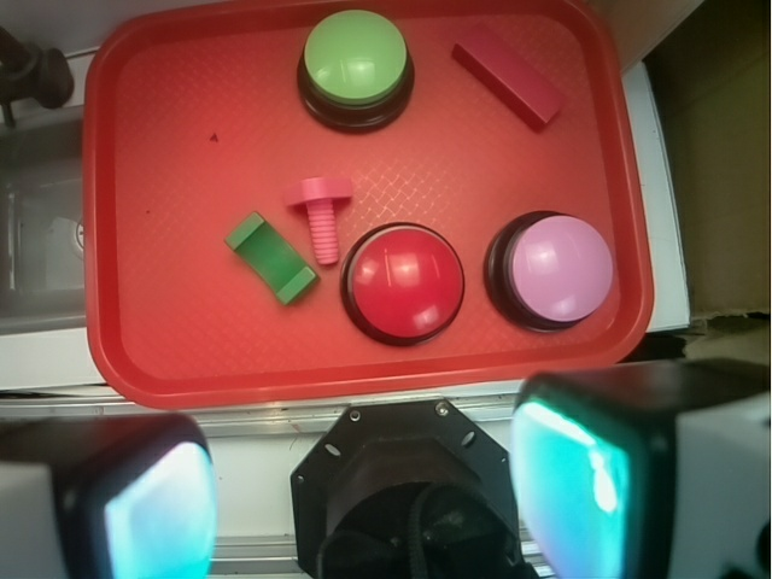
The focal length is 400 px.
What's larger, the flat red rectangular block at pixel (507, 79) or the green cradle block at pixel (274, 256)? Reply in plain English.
the flat red rectangular block
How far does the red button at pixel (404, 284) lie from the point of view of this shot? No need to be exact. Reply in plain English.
The red button at pixel (404, 284) sits about 260 mm away.
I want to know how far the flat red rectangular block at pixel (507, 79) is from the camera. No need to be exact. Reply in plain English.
I'd estimate 295 mm.
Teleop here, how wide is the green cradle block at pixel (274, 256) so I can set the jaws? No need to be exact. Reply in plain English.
I'd put it at 32 mm.
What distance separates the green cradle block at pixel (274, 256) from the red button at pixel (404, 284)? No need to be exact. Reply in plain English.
97 mm or so.
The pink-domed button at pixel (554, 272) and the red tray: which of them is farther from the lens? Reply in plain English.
That's the red tray.
